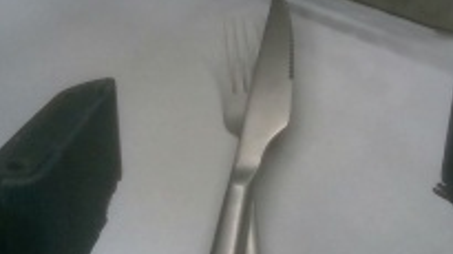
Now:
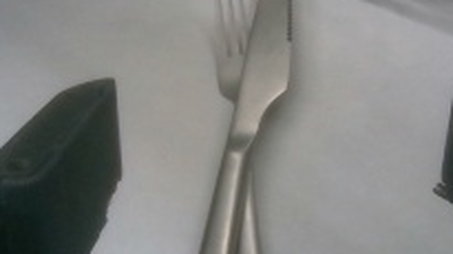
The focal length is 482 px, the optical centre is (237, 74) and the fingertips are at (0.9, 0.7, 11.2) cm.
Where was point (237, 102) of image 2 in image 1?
[241, 136]
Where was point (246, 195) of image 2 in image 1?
[249, 225]
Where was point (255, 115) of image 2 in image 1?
[258, 149]
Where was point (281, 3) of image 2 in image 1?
[284, 42]
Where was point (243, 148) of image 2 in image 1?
[246, 181]
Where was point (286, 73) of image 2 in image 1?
[288, 110]
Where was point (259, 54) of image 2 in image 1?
[262, 90]
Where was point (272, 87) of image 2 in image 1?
[275, 122]
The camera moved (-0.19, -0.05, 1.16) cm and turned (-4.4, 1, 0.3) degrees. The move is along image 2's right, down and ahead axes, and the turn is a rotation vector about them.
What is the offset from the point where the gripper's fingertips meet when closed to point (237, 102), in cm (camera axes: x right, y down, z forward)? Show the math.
In image 1: (241, 136)
Lens distortion: small
With the camera's turn undone = (241, 136) rotated by (4.4, -1, -0.3) degrees = (233, 99)
Disparity in x = 233 − 237 = -4 px, too small to triangulate
Depth ≈ 19.9 cm
Right of the camera = (x − centre x) × depth / focal length = (237 − 237) × 19.9 / 482 = 0.0 cm
Down from the camera = (y − centre y) × depth / focal length = (102 − 74) × 19.9 / 482 = 1.2 cm
From the fingertips = (right, down, depth) − fingertips = (0.0, 1.2, 19.9) − (0.9, 0.7, 11.2) = (-0.9, 0.5, 8.7) cm
Would the fingertips close on that exact spot? no
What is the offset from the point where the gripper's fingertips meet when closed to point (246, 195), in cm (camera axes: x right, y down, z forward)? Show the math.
In image 1: (249, 225)
Lens distortion: small, but the shift is too small to rely on once the turn is undone
Depth ≈ 17.7 cm
Right of the camera = (x − centre x) × depth / focal length = (246 − 237) × 17.7 / 482 = 0.3 cm
Down from the camera = (y − centre y) × depth / focal length = (195 − 74) × 17.7 / 482 = 4.4 cm
From the fingertips = (right, down, depth) − fingertips = (0.3, 4.4, 17.7) − (0.9, 0.7, 11.2) = (-0.6, 3.7, 6.5) cm
Would the fingertips close on that exact spot? no
